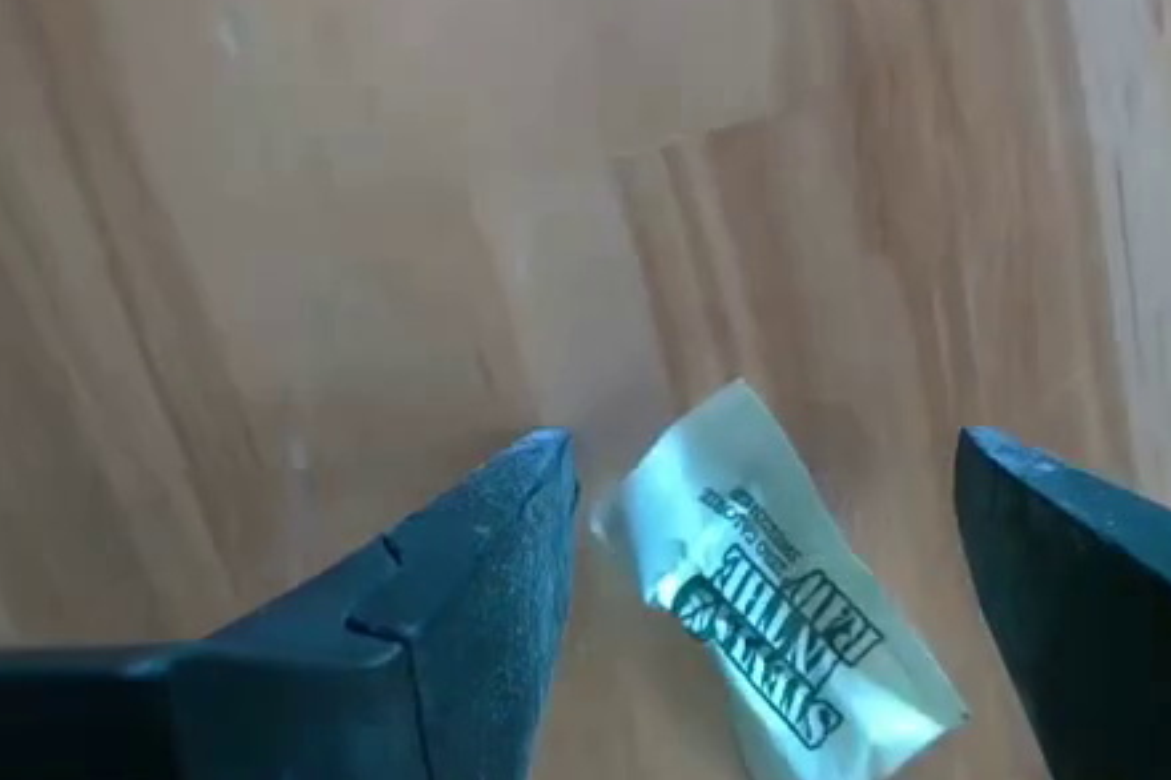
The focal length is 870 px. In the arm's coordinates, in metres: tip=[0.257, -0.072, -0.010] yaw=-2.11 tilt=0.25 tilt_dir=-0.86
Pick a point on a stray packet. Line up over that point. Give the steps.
Stray packet: pixel (714, 520)
Where the gripper would land: (773, 452)
Error right in the image: about -0.008 m
Error up in the image: about -0.008 m
Image right, in the arm's axes = (cos(yaw), sin(yaw)) = (cos(-2.11), sin(-2.11)) = (-0.513, -0.858)
Image up, in the arm's axes = (-sin(yaw), cos(yaw)) = (0.858, -0.513)
Move = error right * image right + error up * image up = -0.008 * (-0.513, -0.858) + (-0.008) * (0.858, -0.513) = (-0.003, 0.011) m
New position = tip + move = (0.257, -0.072) + (-0.003, 0.011) = (0.254, -0.061) m
Distance to move = sqrt((-0.003)^2 + 0.011^2) = 0.011 m
Lined up to begin with (within 0.02 m)? 0.011 < 0.02, so yes
